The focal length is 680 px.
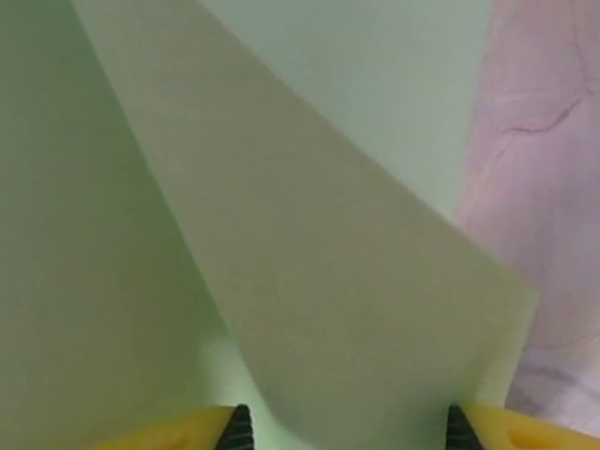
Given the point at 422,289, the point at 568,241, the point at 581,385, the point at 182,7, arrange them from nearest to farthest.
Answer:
the point at 182,7, the point at 422,289, the point at 568,241, the point at 581,385

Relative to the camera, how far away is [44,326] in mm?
80

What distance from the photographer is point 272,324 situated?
0.310 ft

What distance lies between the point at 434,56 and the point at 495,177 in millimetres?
35

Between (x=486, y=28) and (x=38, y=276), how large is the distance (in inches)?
3.21

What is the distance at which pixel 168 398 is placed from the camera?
96mm

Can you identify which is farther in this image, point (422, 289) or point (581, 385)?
point (581, 385)

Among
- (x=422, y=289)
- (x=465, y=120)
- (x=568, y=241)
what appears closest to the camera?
(x=422, y=289)

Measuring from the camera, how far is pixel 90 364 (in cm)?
8.6

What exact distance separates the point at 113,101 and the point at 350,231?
35 millimetres

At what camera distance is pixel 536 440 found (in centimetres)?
7.7

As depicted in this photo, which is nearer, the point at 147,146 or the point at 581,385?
the point at 147,146

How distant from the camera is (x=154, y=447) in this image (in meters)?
0.079

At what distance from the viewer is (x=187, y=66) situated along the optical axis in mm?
76

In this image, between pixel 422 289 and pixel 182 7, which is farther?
pixel 422 289

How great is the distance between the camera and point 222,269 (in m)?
0.089

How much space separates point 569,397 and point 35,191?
0.593 ft

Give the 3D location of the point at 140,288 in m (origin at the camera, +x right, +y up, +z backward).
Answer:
(-0.020, -0.008, -0.087)

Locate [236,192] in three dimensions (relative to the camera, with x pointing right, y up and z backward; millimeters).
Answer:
(-8, 4, -84)

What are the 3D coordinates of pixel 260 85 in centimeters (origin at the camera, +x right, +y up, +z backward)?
(-0.5, 1.7, -8.1)

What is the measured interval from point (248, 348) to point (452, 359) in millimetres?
30

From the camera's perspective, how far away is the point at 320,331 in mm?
96
